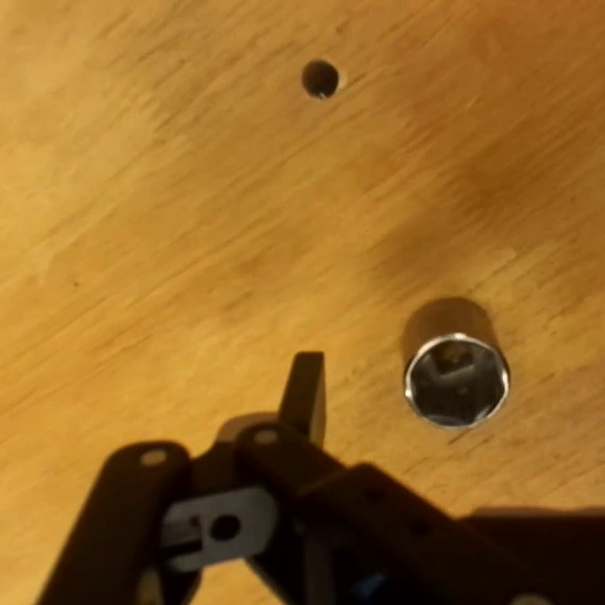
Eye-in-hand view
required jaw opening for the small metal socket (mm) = 25
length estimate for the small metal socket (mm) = 36
